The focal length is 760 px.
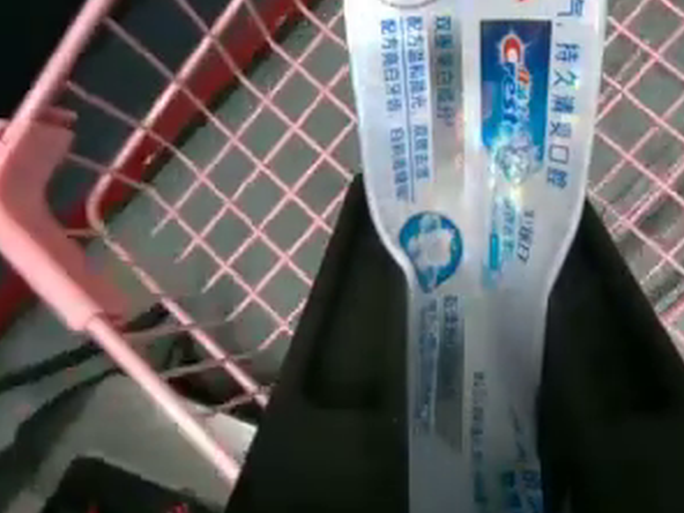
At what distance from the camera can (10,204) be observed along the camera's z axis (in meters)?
0.322

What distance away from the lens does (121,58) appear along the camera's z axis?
999 mm

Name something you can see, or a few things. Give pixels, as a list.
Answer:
- box (467,95)

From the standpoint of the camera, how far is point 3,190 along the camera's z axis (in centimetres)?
32.1

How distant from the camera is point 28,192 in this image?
13.01 inches

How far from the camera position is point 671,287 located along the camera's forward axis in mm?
907
